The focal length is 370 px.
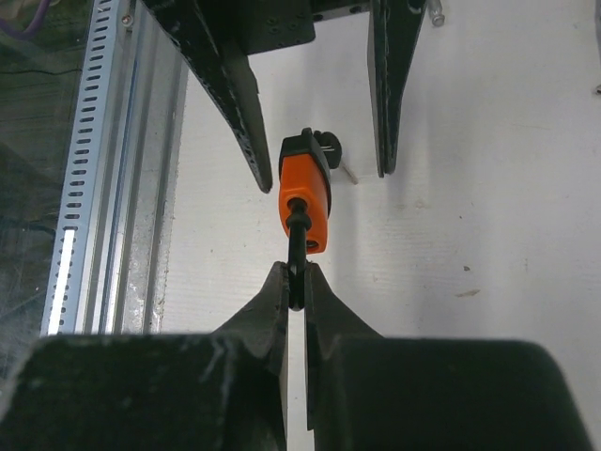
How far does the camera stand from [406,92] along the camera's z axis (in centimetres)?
27.6

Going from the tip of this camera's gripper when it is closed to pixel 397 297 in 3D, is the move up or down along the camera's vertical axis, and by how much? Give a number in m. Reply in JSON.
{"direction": "down", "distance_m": 0.030}

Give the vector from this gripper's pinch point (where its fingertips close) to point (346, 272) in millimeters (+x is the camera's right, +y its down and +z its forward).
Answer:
(34, 15, 116)

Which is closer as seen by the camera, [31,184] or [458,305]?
[458,305]

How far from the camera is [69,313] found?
326mm

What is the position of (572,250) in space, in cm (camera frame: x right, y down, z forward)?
(17.2, 1.4, 23.0)

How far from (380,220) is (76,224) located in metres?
0.280

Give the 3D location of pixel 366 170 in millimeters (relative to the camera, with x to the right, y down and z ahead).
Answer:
(49, -43, 274)

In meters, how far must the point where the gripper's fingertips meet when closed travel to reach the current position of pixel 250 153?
0.066

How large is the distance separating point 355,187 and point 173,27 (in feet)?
0.558

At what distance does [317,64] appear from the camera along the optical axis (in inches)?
11.79

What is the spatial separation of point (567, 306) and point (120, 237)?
13.65 inches

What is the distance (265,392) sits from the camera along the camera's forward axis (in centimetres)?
5.2

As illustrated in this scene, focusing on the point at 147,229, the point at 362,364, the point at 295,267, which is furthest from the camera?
the point at 147,229

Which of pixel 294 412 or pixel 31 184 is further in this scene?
pixel 31 184

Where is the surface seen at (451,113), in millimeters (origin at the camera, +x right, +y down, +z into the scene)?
(109, -84, 264)

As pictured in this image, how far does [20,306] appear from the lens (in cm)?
34.2

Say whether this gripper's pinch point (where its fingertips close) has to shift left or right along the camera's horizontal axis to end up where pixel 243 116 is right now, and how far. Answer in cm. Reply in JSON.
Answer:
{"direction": "left", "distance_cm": 2.5}

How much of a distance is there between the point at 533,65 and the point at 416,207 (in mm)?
129

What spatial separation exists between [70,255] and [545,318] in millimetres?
385

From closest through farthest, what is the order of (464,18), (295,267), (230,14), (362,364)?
1. (362,364)
2. (295,267)
3. (230,14)
4. (464,18)

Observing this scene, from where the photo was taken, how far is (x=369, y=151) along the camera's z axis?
276 millimetres

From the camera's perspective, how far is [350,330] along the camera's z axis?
82 mm

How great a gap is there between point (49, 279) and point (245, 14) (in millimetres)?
308

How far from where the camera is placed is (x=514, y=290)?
0.772 feet

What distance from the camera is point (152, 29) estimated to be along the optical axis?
14.00 inches

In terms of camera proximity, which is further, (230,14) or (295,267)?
(230,14)
